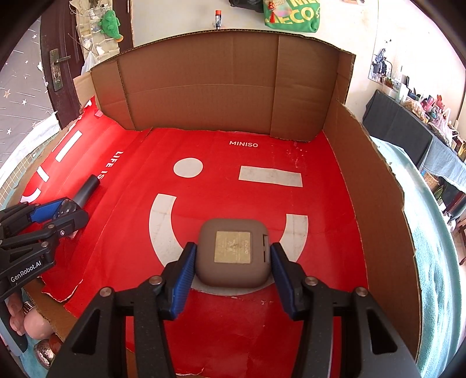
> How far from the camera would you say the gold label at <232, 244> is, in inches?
4.4 in.
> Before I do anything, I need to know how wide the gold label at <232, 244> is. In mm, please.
22 mm.
